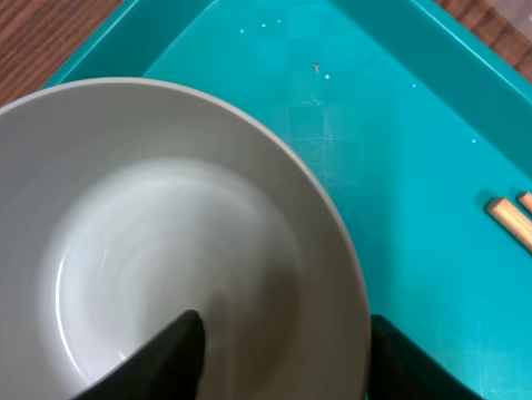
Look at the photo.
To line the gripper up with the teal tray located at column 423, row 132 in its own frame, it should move 0.050 m right and 0.038 m up.
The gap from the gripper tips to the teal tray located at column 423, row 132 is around 0.084 m.
